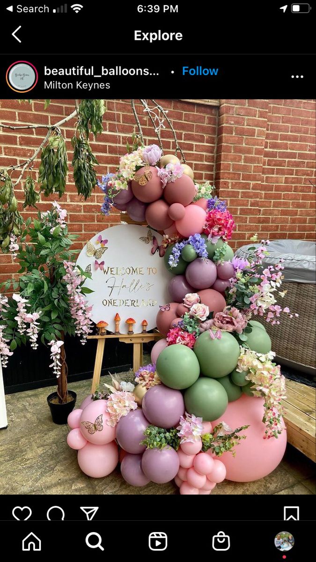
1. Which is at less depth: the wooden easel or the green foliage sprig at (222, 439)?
The green foliage sprig.
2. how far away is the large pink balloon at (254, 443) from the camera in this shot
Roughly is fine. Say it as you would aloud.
Two hundred eighteen centimetres.
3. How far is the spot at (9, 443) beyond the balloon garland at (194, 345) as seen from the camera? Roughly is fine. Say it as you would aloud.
Forty-four centimetres.
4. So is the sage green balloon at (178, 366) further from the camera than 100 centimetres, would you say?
Yes.
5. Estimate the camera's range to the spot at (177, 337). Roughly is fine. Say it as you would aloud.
Two hundred thirty centimetres.
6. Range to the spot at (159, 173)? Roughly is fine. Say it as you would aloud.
Two hundred thirty-seven centimetres.
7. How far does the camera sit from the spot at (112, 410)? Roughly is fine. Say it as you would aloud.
Two hundred twenty-eight centimetres.
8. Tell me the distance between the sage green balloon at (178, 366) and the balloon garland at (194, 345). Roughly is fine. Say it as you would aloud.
Twenty-one centimetres.
